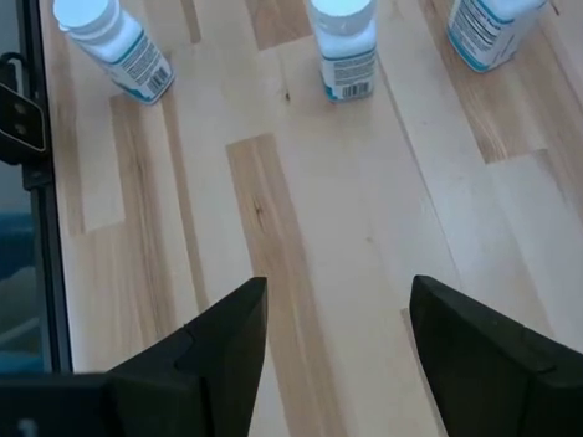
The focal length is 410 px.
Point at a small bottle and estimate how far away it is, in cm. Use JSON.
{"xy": [490, 24], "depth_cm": 25.6}
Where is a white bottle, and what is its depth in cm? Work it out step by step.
Pixel: (338, 32)
Opposite edges: (320, 50), (376, 50)
Size in the image = 376 − 320 = 56 px
True size ≈ 3.5 cm
Depth = focal length × true size / size in the image = 410 × 3.5 / 56 = 25.6 cm
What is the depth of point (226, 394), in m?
0.069
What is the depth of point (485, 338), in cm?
7.0
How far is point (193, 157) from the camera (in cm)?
31.2
